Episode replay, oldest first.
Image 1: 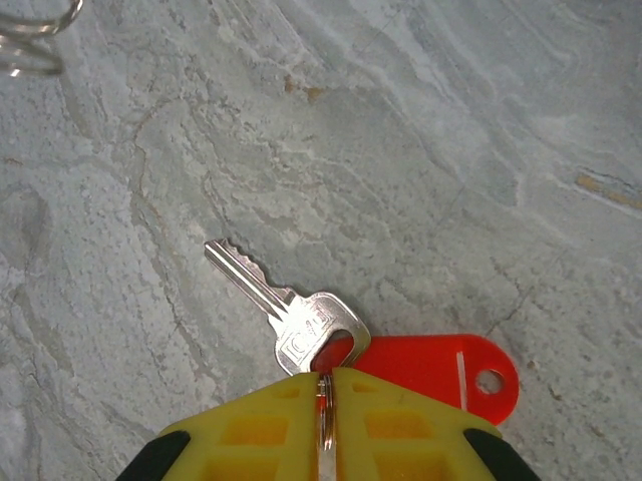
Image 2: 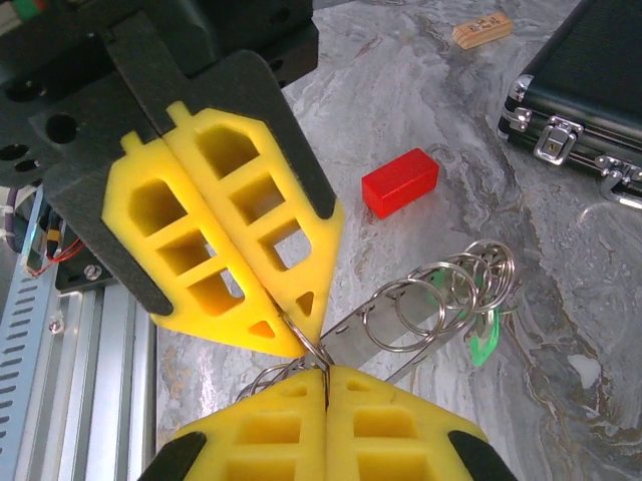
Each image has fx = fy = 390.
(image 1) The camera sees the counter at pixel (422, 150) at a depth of 9.4 centimeters.
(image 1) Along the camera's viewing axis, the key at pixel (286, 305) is 10.5 centimeters out.
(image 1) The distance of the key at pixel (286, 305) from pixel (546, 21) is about 9.1 centimeters.
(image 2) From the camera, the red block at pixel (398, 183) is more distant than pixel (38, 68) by 24.7 centimeters.
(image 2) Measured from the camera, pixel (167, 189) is 8.6 centimeters away.
